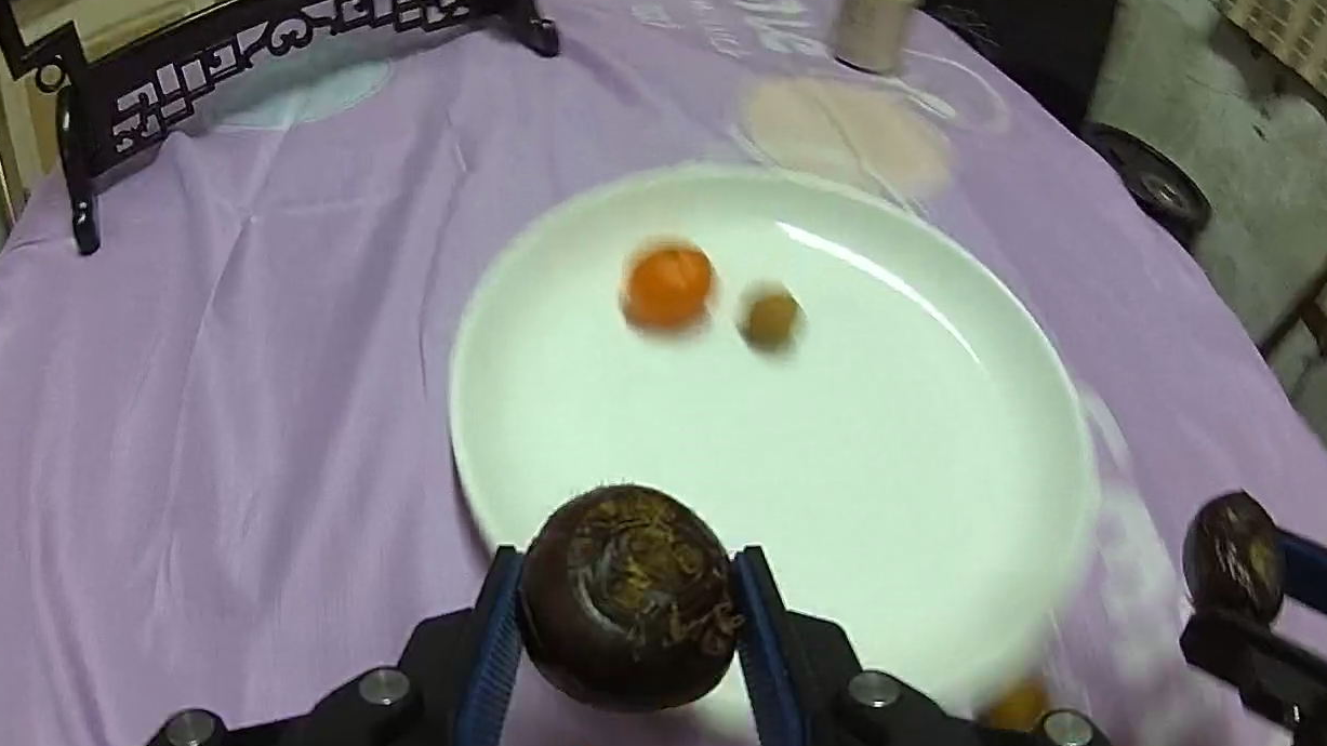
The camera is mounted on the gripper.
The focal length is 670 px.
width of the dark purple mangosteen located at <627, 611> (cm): 3.5
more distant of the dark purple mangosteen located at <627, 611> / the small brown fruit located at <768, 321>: small brown fruit
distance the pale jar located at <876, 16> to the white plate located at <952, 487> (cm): 40.5
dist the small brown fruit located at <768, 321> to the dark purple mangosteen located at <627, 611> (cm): 19.1
